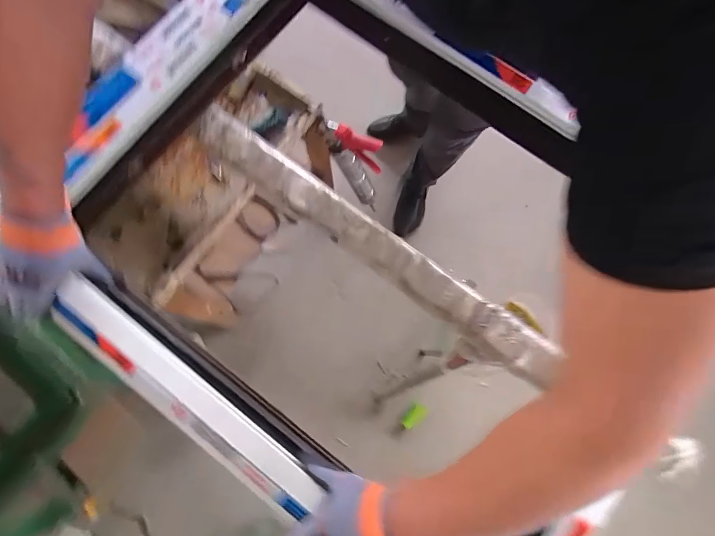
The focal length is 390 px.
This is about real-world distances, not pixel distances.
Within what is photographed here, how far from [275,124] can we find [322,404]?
783 millimetres

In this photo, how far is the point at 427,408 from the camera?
1225 millimetres

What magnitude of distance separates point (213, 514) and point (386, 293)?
0.885 meters

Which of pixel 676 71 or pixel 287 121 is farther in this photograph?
pixel 287 121

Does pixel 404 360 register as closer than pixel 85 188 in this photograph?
No

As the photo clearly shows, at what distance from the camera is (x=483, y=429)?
1.127m

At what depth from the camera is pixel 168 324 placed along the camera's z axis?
20.66 inches

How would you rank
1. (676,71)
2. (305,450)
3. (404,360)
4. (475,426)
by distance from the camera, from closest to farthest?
(676,71), (305,450), (475,426), (404,360)

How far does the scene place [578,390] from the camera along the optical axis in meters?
0.261

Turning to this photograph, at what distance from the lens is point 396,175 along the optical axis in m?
1.532

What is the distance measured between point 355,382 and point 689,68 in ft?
3.599

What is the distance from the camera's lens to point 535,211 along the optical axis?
1086mm

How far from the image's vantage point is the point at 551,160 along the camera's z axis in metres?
0.540

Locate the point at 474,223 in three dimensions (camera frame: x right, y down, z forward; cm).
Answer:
(36.9, -13.9, 120.9)

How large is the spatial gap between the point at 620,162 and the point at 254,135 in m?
0.491

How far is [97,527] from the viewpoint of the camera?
1175 mm

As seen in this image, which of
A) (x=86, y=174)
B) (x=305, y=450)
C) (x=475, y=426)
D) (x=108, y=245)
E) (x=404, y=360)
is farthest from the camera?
(x=404, y=360)

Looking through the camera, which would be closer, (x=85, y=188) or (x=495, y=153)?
(x=85, y=188)

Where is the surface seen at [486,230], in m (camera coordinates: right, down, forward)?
(0.394, -0.115, 1.174)

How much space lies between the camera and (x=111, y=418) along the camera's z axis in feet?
3.643

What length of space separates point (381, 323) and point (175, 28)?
0.951 metres

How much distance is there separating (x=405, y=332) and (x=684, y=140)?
108.4cm

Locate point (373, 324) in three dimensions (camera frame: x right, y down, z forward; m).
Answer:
(0.052, 0.185, 1.260)
